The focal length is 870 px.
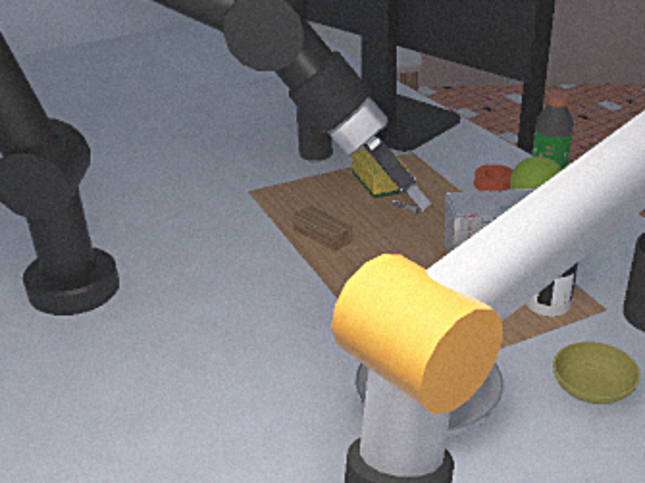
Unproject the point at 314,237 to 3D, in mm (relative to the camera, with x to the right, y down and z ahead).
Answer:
(-8, -4, 1170)

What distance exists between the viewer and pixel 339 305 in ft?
1.39

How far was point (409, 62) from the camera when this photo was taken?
9.478 feet

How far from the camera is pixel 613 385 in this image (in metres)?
0.90

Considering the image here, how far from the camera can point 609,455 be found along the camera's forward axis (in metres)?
0.82

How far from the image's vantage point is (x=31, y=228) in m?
1.02

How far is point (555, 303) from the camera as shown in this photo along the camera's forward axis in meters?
1.00

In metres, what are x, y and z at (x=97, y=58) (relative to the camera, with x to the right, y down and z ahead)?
(-0.432, -0.352, 1.772)

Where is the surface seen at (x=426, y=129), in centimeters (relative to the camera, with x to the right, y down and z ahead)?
(17.5, -18.4, 144.0)

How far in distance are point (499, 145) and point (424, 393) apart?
1.07 m

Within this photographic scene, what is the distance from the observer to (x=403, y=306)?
40.2 centimetres

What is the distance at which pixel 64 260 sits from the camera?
1.04 m

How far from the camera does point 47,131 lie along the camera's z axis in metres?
0.97
